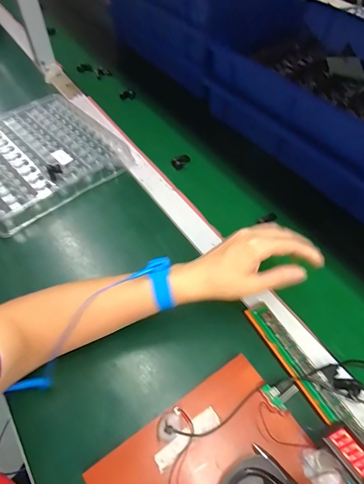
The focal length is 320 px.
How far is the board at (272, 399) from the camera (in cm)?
34.3
